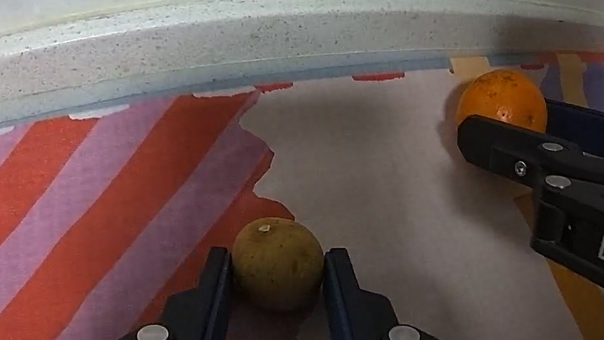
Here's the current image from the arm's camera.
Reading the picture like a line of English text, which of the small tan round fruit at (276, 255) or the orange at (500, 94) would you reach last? the orange
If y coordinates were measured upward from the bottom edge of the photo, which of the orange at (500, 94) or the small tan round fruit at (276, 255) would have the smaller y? the small tan round fruit
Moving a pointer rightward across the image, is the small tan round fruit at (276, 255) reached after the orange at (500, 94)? no
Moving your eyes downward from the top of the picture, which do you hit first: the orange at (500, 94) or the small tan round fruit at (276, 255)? the orange
